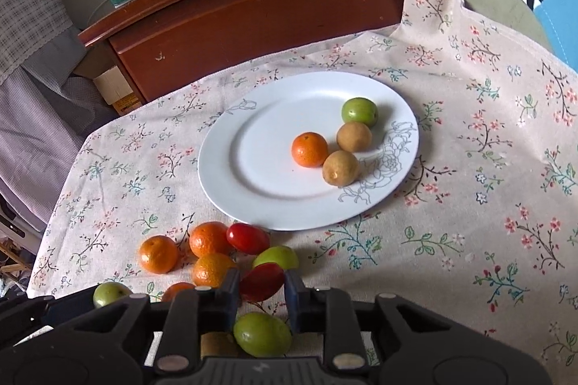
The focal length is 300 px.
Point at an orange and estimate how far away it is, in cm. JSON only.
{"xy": [309, 149], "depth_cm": 23.3}
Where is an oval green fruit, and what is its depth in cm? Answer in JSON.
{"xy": [260, 334], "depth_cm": 16.0}
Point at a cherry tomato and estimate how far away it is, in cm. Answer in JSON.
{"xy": [247, 238], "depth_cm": 20.7}
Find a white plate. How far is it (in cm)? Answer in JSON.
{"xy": [249, 175], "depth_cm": 26.6}
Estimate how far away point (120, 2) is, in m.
0.298
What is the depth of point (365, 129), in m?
0.226
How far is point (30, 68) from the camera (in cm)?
41.9
